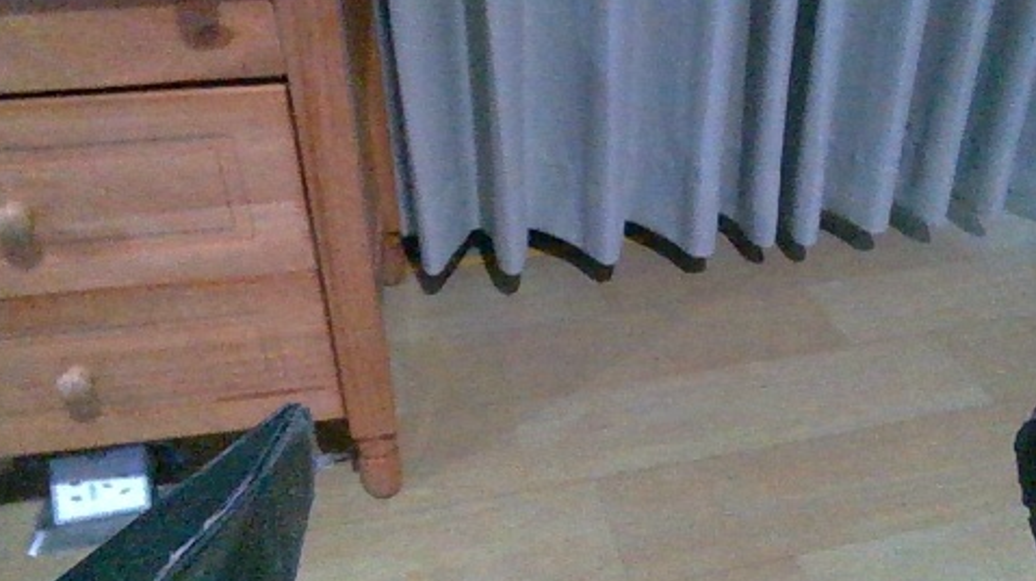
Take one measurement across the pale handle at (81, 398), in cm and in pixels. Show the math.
Actual size ≈ 3.9 cm
Edge pixels: (67, 368), (90, 415)
Size in the image = sqrt((90 - 67)^2 + (415 - 368)^2) = 52 px
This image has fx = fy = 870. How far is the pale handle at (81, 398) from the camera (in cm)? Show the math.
Distance from the camera = focal length * actual size / size in the image = 870 * 3.9 / 52 = 65.2 cm
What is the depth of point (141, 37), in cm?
54.6
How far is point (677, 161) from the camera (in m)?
0.982
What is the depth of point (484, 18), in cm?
86.3
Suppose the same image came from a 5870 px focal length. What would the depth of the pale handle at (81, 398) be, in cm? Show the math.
Distance from the camera = focal length * actual size / size in the image = 5870 * 3.9 / 52 = 440.2 cm
